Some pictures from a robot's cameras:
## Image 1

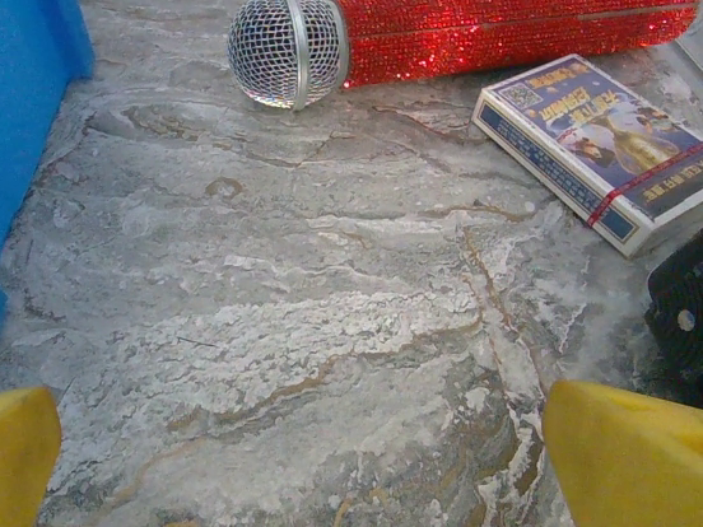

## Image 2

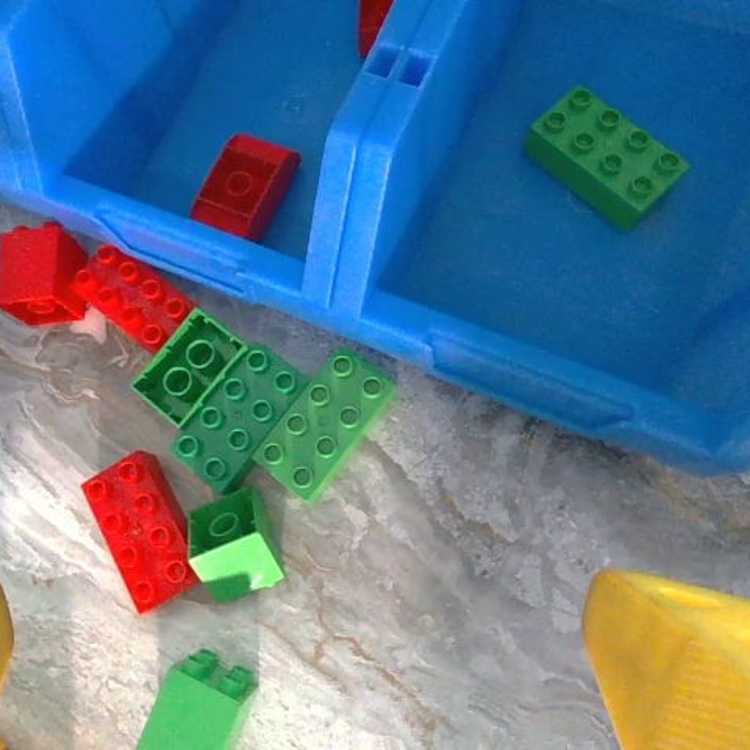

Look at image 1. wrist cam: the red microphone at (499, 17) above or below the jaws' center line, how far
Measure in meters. up: 0.061 m
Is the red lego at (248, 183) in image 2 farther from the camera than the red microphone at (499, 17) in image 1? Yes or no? yes
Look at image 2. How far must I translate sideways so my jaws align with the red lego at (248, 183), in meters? left: 0.021 m
